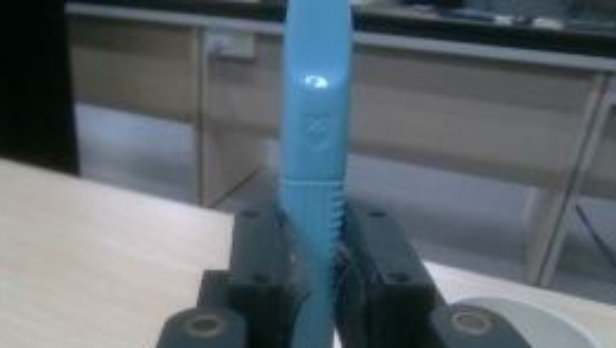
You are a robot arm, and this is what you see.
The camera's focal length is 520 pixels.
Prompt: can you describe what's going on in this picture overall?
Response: a dark gripper is holding a glossy blue object upright above a light wood tabletop. part of a white round-rimmed thing shows at the bottom right. behind it there are beige desks with dark tops and a grey floor.

Prompt: How far off is the point at (316, 91) from whoever took this picture? Answer in a sentence.
Response: I'd say 0.09 m.

Prompt: Can you tell me which is farther away, point (422, 320) or point (463, 166)? Answer in a sentence.
Response: Point (463, 166) is the farther one.

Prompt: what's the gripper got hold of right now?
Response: it's holding a long, shiny blue plastic object with ridges and a small shield emblem with a cross.

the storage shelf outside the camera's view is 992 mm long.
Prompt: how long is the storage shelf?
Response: 992 mm

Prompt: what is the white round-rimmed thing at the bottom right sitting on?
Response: the light wood tabletop

